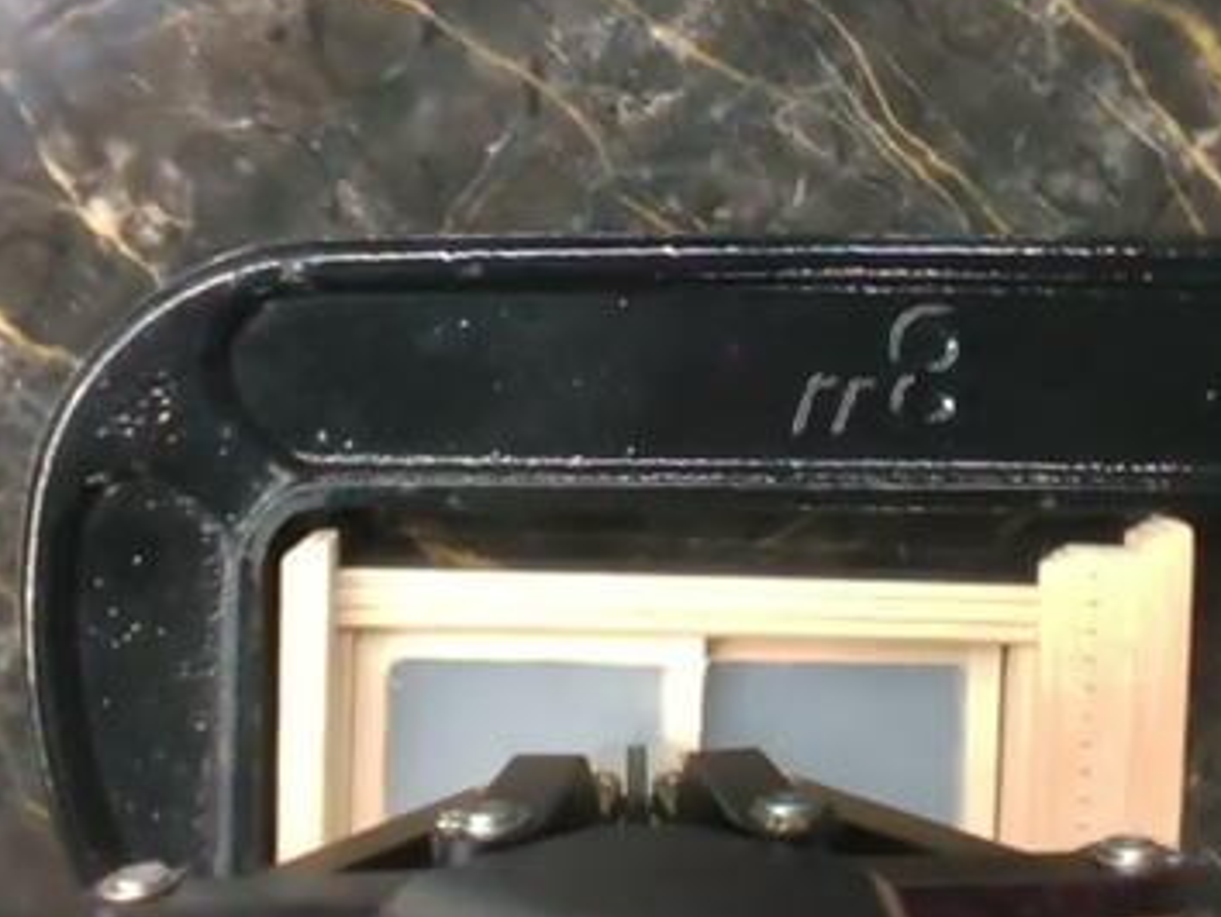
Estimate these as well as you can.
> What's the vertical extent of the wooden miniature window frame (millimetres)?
24 millimetres
